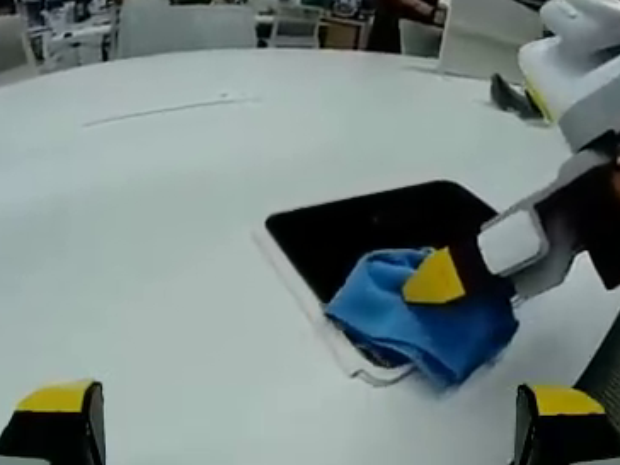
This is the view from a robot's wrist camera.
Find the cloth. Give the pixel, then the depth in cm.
(x=409, y=322), 19 centimeters
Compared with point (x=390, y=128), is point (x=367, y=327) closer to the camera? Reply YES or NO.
YES
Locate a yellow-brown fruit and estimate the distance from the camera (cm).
not in this picture
